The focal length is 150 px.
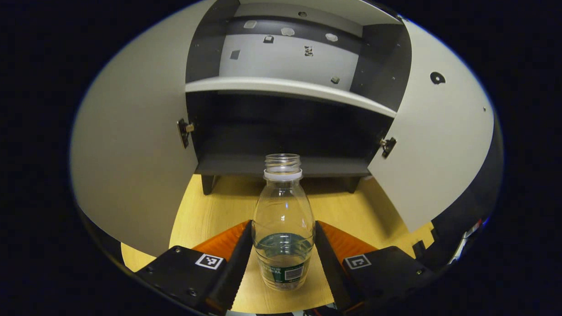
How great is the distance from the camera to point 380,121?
0.969 ft

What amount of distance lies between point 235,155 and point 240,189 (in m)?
0.120

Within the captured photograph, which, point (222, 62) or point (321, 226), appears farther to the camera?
point (222, 62)

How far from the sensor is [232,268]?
0.204 ft

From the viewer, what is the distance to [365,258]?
0.190ft

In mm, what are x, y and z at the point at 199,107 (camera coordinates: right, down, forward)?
(-174, -125, 260)

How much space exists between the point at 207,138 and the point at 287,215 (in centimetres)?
34.1

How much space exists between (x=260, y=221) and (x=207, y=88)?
216mm

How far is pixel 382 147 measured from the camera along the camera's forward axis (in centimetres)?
28.0

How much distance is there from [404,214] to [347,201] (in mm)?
194

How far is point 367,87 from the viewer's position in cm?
35.4

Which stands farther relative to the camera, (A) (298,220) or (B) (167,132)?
(B) (167,132)

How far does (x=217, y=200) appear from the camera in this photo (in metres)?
0.335

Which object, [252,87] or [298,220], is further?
[252,87]

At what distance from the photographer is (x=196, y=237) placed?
241mm

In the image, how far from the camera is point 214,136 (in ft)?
1.206

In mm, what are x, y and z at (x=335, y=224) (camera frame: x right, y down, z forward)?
(139, 192, 318)
